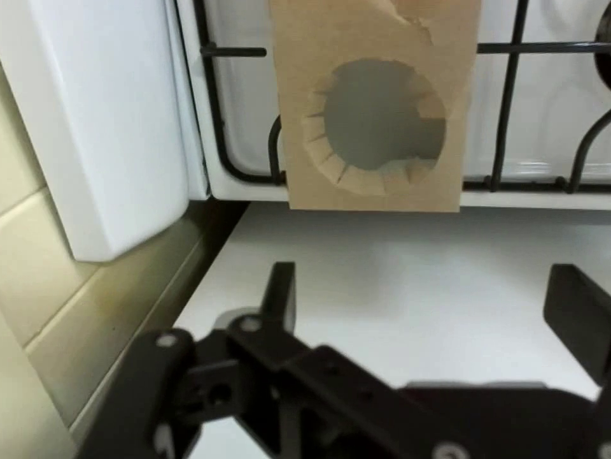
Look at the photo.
Estimate the distance from the camera to the surface at (522,329).
~344 mm
What's the depth of the surface at (436,236) in this frame?
~445 mm
Pick the farther one: the surface at (600,412) or the surface at (212,186).
The surface at (212,186)
